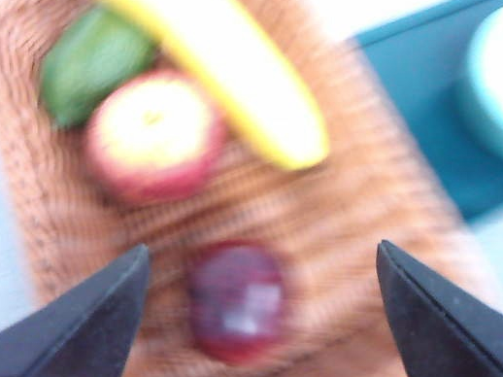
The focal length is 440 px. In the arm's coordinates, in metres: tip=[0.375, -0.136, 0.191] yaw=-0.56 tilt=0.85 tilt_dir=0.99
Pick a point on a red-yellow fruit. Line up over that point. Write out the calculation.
Red-yellow fruit: at (154, 136)
Going straight down, the gripper lands at: (262, 310)
Gap right in the picture ≈ -0.055 m
Gap up in the picture ≈ 0.081 m
Picture right, in the arm's axes = (cos(yaw), sin(yaw)) = (cos(-0.56), sin(-0.56)) = (0.847, -0.531)
Picture up, in the arm's axes = (-sin(yaw), cos(yaw)) = (0.531, 0.847)
Move = gap right · picture right + gap up · picture up = -0.055 · (0.847, -0.531) + 0.081 · (0.531, 0.847) = (-0.004, 0.098) m
New position = tip + move = (0.375, -0.136) + (-0.004, 0.098) = (0.371, -0.038) m
Distance to move = √((-0.004)² + 0.098²) = 0.098 m
Lined up to begin with (within 0.02 m)? 0.098 ≥ 0.02, so no
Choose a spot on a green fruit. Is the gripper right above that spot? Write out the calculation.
Green fruit: at (103, 51)
Going straight down, the gripper lands at: (262, 310)
Gap right in the picture ≈ -0.094 m
Gap up in the picture ≈ 0.142 m
Picture right, in the arm's axes = (cos(yaw), sin(yaw)) = (cos(-0.56), sin(-0.56)) = (0.847, -0.531)
Picture up, in the arm's axes = (-sin(yaw), cos(yaw)) = (0.531, 0.847)
Move = gap right · picture right + gap up · picture up = -0.094 · (0.847, -0.531) + 0.142 · (0.531, 0.847) = (-0.004, 0.170) m
New position = tip + move = (0.375, -0.136) + (-0.004, 0.170) = (0.371, 0.034) m
Distance to move = √((-0.004)² + 0.170²) = 0.170 m
Lined up (within 0.02 m)? 0.170 ≥ 0.02, so no
